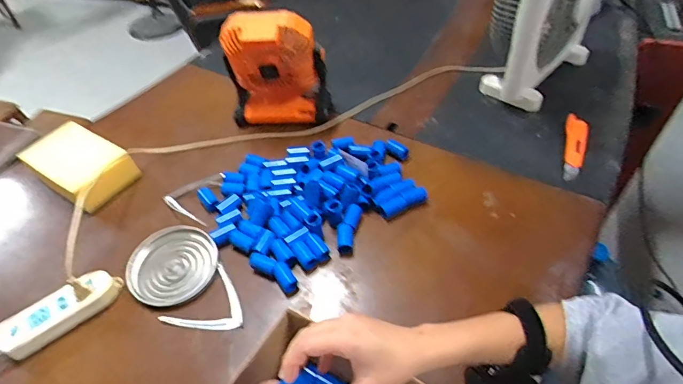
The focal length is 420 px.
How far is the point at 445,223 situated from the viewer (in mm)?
730

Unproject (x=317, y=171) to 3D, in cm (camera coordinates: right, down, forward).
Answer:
(-4.4, -3.8, 77.8)

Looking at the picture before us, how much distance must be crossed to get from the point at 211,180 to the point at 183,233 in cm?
13.3

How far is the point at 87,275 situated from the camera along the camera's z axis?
2.242ft

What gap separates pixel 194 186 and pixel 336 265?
1.117 feet

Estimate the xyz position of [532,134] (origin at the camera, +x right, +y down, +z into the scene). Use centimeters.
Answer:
(38.0, -11.5, 83.5)

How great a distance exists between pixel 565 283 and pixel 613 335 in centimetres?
28.6

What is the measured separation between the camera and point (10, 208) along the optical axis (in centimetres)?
86.3

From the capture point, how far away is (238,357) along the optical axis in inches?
23.63

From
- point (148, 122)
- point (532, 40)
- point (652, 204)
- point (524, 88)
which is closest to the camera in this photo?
point (532, 40)

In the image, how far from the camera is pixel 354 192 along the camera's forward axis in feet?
2.45

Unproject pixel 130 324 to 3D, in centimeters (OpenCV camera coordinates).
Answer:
(-32.5, 20.4, 64.5)

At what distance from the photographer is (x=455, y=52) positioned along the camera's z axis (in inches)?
45.02

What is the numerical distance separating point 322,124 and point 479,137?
338 millimetres

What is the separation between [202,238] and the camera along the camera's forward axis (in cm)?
73.4

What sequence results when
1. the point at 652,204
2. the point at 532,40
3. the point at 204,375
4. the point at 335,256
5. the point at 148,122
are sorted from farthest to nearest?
the point at 652,204, the point at 148,122, the point at 532,40, the point at 335,256, the point at 204,375

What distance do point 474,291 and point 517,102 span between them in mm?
457

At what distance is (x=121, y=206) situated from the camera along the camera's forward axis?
0.81 metres

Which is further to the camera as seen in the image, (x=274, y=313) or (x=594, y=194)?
(x=594, y=194)

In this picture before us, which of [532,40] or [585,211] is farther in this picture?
[532,40]

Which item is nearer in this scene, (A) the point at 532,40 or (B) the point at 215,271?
(B) the point at 215,271

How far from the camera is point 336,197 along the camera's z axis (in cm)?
74.6

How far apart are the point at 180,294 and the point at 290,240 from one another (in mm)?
196
